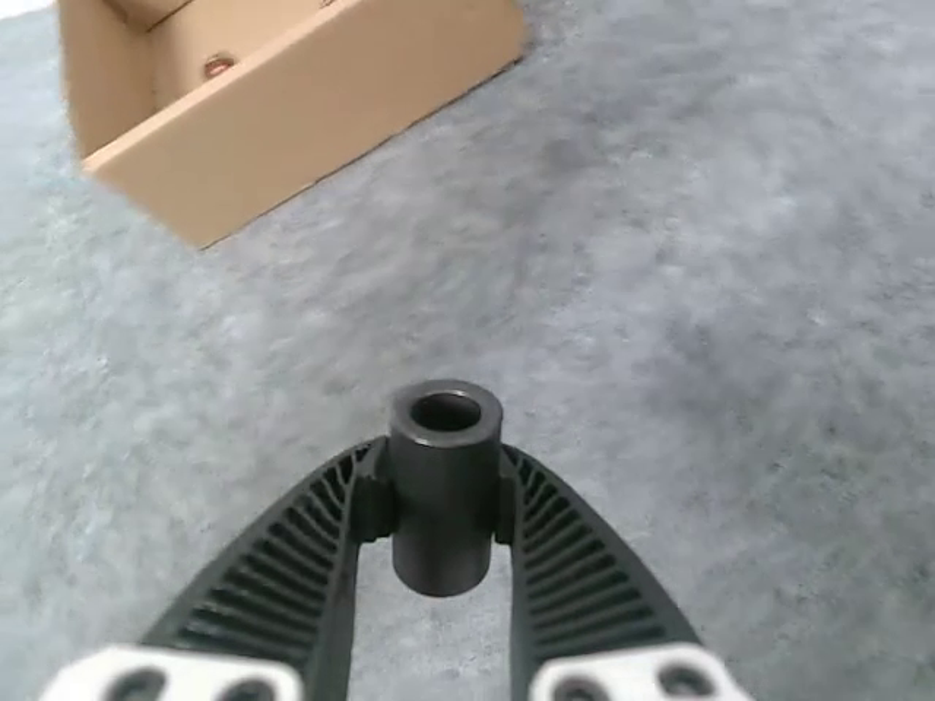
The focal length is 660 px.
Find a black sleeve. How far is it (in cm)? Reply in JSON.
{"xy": [443, 482], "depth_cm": 10.9}
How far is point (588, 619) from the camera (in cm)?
8.4
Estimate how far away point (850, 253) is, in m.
0.226
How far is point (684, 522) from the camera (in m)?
0.211
